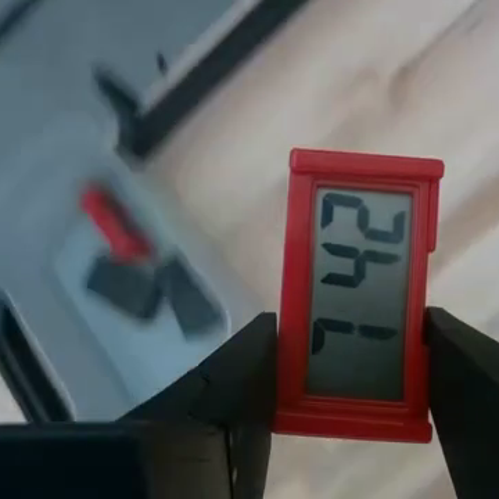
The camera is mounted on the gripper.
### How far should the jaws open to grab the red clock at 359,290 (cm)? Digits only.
3.1

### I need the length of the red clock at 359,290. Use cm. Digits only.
6.0

